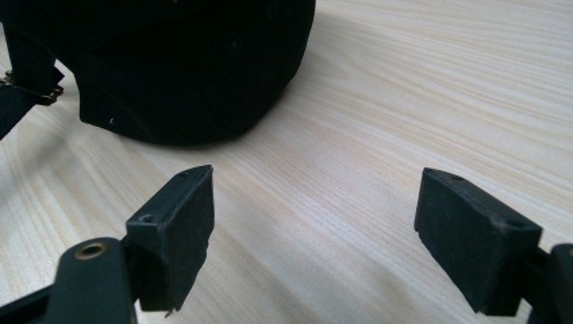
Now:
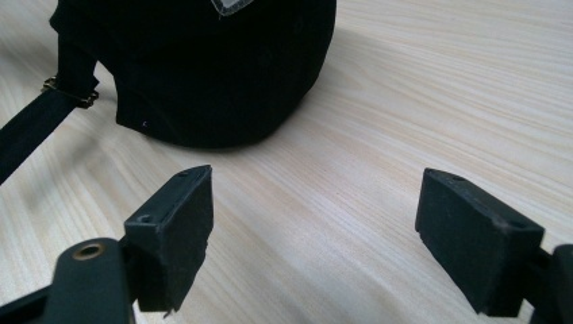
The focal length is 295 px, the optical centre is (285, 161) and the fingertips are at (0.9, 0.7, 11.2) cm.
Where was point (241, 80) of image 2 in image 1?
[212, 71]
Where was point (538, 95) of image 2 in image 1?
[532, 80]
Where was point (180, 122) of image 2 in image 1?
[150, 118]
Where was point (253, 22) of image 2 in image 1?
[221, 6]
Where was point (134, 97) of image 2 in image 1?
[96, 93]
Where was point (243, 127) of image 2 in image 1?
[219, 122]
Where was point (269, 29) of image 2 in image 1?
[240, 14]
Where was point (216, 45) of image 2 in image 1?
[182, 34]
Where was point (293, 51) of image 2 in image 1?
[270, 39]
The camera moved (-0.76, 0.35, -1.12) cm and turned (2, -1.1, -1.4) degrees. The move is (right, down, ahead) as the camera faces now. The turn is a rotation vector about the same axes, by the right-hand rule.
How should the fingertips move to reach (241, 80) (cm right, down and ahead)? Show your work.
Same point in image 1: (212, 71)
Lens distortion: small
Corrected for the turn = (212, 71) rotated by (-2, 1.1, 1.4) degrees = (221, 81)
Disparity in x = 221 − 241 = -20 px
Pixels from centre = 221 − 285 = -64 px
Depth = (focal length × move right − pixels from centre × move ahead) / disparity = (295 × (-0.76) − (-64) × (-1.12)) / (-20) = (-224.2 − 71.68) / (-20) = -295.88 / (-20) = 14.8 cm
Right of the camera = (x − centre x) × depth / focal length = (241 − 285) × 14.8 / 295 = -2.2 cm
Down from the camera = (y − centre y) × depth / focal length = (80 − 161) × 14.8 / 295 = -4.1 cm
Offset = (right, down, depth) − fingertips = (-2.2, -4.1, 14.8) − (0.9, 0.7, 11.2) = (-3.1, -4.8, 3.6) cm
Between the fingers? no
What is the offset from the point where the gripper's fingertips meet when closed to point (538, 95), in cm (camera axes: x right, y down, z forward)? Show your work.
Same point in image 1: (532, 80)
Lens distortion: small
Corrected for the turn = (532, 80) rotated by (-2, 1.1, 1.4) degrees = (541, 96)
Disparity in x = 541 − 538 = 3 px, too small to triangulate
Estimated depth ≈ 20.1 cm
Right of the camera ≈ 17.4 cm
Down from the camera ≈ -4.6 cm
Offset = (right, down, depth) − fingertips = (17.4, -4.6, 20.1) − (0.9, 0.7, 11.2) = (16.5, -5.3, 8.9) cm
Between the fingers? no
